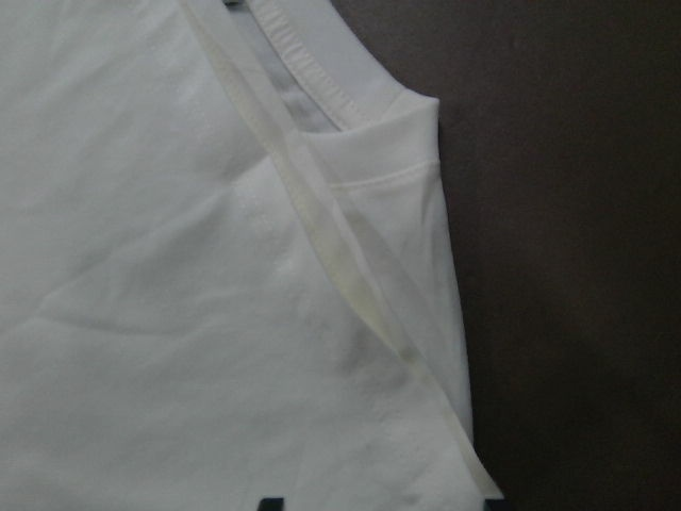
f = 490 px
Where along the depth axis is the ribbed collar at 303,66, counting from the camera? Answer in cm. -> 20.4 centimetres
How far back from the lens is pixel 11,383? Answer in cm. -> 20.3 centimetres
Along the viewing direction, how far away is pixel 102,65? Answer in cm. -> 21.7 centimetres
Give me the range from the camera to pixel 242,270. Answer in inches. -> 7.9 inches
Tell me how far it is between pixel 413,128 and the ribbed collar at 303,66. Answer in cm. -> 5.3 centimetres
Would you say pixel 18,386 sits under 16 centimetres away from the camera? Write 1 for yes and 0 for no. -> 0
